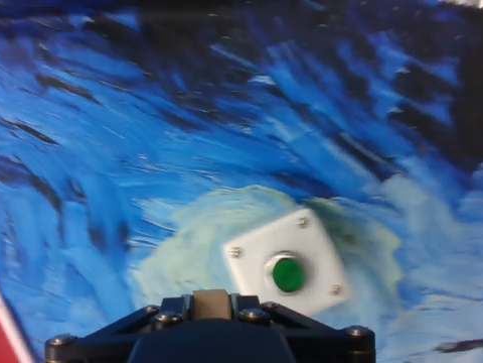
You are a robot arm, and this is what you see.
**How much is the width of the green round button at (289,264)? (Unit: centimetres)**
Approximately 2 cm.

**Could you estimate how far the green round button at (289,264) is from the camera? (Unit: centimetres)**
Depth: 30 cm.

